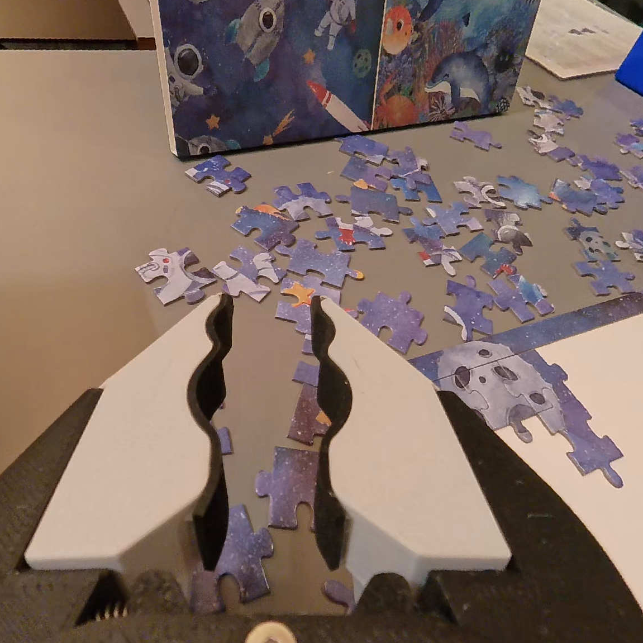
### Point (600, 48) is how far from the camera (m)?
0.589 m.

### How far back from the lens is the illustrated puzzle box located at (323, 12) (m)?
0.285 m.

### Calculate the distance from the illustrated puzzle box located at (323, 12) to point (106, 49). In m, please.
0.190 m.

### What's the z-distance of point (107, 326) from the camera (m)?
0.194 m.

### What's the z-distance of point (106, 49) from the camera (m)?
0.357 m.

